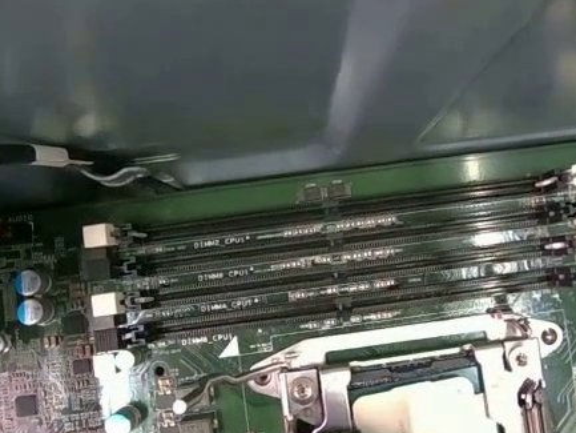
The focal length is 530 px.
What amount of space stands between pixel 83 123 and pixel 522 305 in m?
0.140

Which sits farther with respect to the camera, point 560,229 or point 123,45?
point 560,229

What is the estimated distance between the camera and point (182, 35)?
0.084 meters

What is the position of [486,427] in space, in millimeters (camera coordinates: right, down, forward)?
(61, 65, 157)

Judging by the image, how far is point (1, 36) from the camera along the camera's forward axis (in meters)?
0.079

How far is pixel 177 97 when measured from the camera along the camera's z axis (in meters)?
0.109

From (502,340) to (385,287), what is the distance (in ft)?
0.133

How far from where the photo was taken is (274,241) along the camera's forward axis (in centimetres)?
17.0

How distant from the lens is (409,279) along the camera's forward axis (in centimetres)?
16.8

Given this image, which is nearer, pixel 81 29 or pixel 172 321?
pixel 81 29

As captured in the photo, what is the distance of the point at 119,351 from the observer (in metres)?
0.150

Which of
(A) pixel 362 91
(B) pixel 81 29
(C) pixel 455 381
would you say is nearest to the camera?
(B) pixel 81 29

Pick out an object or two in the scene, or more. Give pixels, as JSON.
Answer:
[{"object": "thin bent wire lever", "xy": [194, 393]}]

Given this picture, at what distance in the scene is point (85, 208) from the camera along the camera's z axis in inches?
6.78

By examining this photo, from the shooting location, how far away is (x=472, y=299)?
167 millimetres

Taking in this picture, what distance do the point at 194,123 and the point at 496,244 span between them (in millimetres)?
104

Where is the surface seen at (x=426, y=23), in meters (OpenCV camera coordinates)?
(0.022, -0.031, 0.085)

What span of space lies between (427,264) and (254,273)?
5.6 centimetres
